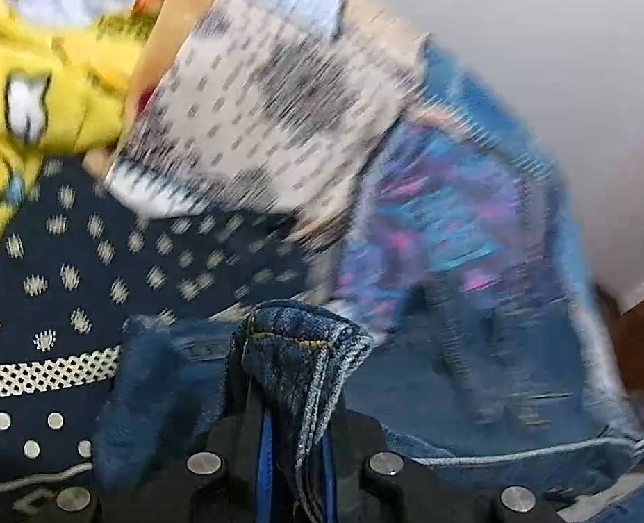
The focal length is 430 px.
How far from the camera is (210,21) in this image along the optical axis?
295mm

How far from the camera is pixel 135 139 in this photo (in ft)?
0.95

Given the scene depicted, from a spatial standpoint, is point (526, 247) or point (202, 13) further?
point (526, 247)

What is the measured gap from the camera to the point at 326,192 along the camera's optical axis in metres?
0.35

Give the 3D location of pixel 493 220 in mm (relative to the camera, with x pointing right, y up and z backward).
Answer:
(171, 41, -398)

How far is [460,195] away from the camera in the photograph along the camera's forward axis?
40.5 centimetres

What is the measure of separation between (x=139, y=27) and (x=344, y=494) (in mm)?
400

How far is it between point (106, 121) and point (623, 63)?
59.28 inches

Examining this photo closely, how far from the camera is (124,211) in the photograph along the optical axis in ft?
0.83

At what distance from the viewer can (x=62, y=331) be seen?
18.6 cm

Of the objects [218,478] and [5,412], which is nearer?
[218,478]

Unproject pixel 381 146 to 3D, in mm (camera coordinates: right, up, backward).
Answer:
(57, 108, -388)

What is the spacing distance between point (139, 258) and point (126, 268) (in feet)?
0.05

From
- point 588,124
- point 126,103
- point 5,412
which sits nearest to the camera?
point 5,412

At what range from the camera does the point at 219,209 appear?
0.32 meters

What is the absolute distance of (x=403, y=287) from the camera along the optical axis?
0.33m

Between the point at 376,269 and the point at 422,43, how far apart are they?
0.35 m

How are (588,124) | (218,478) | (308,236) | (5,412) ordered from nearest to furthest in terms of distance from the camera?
(218,478) < (5,412) < (308,236) < (588,124)

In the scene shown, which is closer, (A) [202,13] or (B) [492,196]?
(A) [202,13]

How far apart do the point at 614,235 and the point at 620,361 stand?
0.57m

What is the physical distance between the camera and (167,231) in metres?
0.28

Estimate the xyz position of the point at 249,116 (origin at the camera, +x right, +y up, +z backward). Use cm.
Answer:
(-5.5, 11.1, -30.9)

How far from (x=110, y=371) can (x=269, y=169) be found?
0.644 feet
